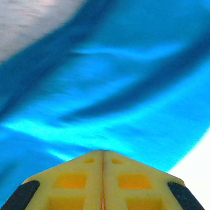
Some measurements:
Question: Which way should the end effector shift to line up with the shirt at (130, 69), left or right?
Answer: Looks like right.

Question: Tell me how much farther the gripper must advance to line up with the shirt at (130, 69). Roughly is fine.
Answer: 0.06 metres more.

